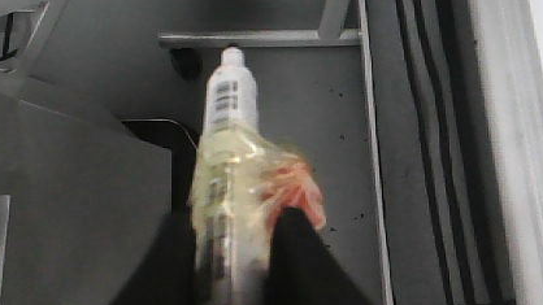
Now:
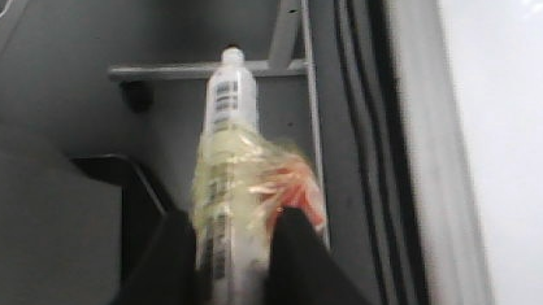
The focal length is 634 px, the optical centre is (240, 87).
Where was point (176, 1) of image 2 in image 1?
out of view
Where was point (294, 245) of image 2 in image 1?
on the gripper
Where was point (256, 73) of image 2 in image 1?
[306, 44]
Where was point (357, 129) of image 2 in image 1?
[416, 98]
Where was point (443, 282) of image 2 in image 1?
[520, 251]
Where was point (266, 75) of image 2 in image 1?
[317, 45]
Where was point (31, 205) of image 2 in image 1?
[85, 166]
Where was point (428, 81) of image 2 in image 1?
[508, 43]
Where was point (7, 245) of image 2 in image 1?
[62, 204]
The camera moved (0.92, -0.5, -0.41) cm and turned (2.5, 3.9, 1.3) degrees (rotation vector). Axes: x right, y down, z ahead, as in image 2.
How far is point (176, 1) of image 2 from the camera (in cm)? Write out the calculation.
In image 1: out of view, so can't triangulate
Depth ≈ 123.8 cm
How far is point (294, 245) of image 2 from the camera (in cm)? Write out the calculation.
In image 1: it moves with the camera, so can't triangulate
Depth ≈ 9.8 cm
